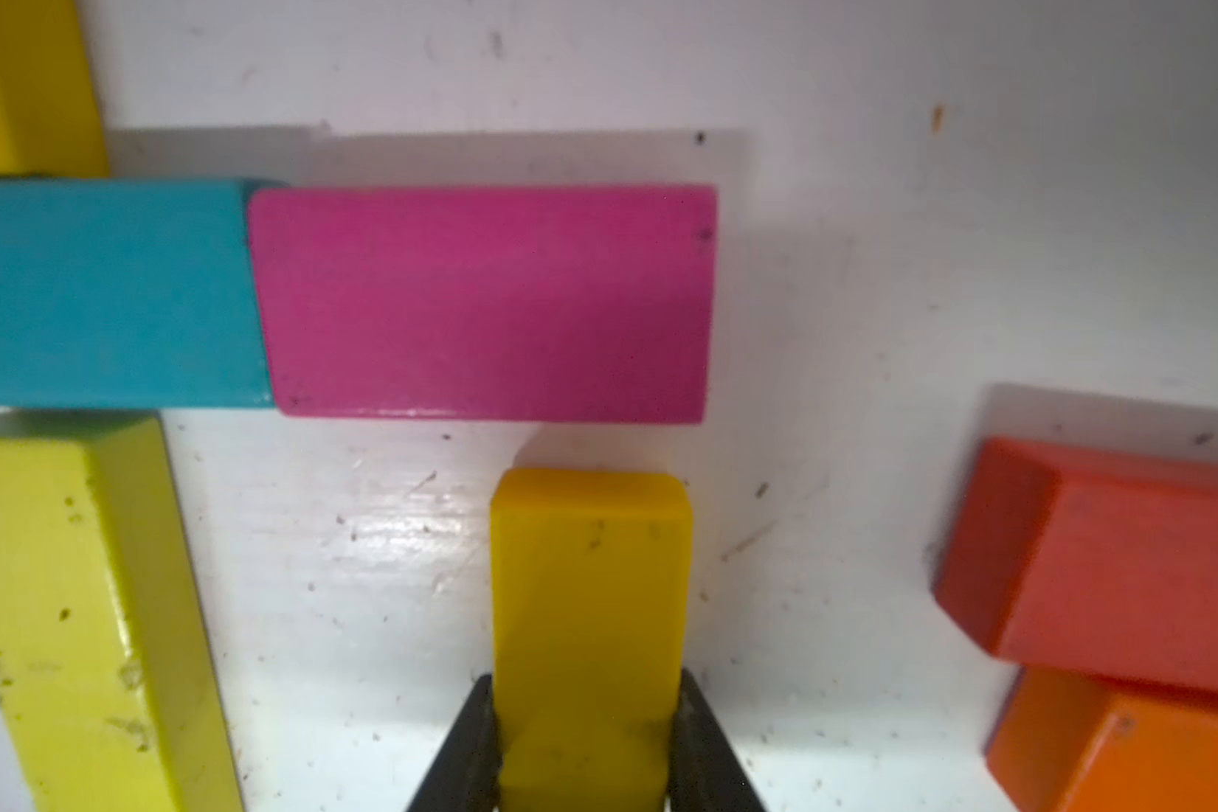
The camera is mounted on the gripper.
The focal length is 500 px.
- What's your best estimate of how long the magenta block @ (447, 302) is? Reply in plain English.
- The true length of the magenta block @ (447, 302), not its pixel size, is 0.060 m.
